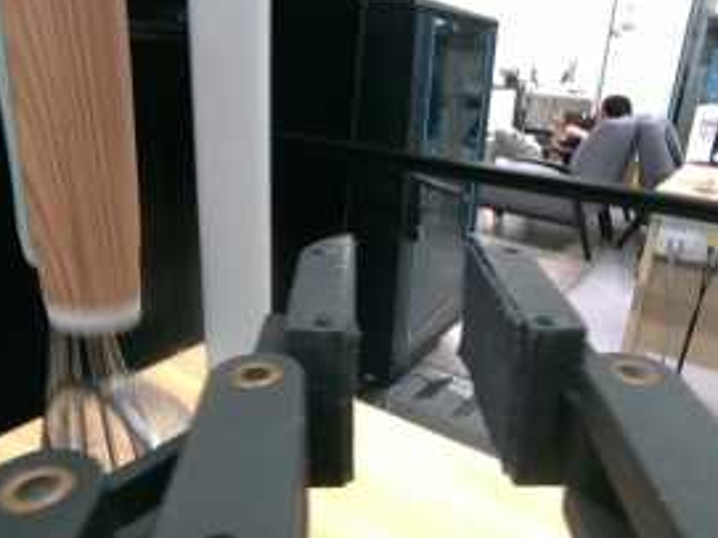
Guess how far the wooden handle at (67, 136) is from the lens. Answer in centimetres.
about 10.3 centimetres

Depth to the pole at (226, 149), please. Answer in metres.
about 0.146 metres

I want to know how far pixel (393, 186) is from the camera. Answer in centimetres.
about 148.5 centimetres

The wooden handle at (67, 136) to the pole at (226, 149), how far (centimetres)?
about 4.7 centimetres

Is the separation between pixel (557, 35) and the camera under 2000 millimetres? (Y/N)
N

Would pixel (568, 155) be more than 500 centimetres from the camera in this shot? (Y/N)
N

